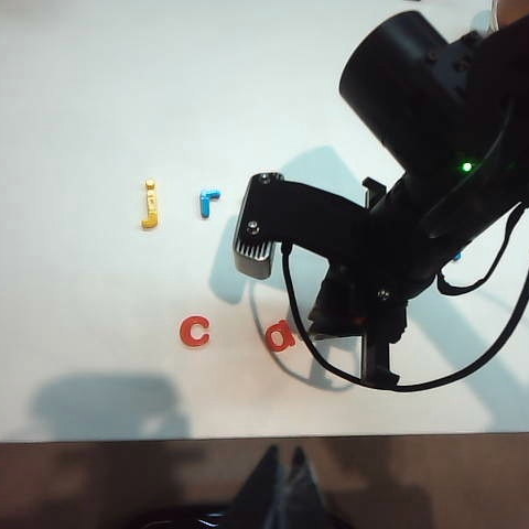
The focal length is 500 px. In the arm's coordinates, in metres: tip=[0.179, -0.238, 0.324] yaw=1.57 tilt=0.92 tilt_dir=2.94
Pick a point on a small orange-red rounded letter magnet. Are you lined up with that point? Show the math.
Small orange-red rounded letter magnet: pixel (285, 341)
Going straight down, the gripper lands at: (194, 466)
Offset right in the image ≈ 0.049 m
Offset up in the image ≈ 0.097 m
Image right, in the arm's axes = (cos(yaw), sin(yaw)) = (cos(1.57), sin(1.57)) = (0.001, 1.000)
Image up, in the arm's axes = (-sin(yaw), cos(yaw)) = (-1.000, 0.001)
Move = offset right × image right + offset up × image up = 0.049 × (0.001, 1.000) + 0.097 × (-1.000, 0.001) = (-0.097, 0.049) m
Target = tip + move = (0.179, -0.238) + (-0.097, 0.049) = (0.082, -0.189) m
Length of the move = √((-0.097)² + 0.049²) = 0.109 m
Lined up (within 0.02 m)? 0.109 ≥ 0.02, so no
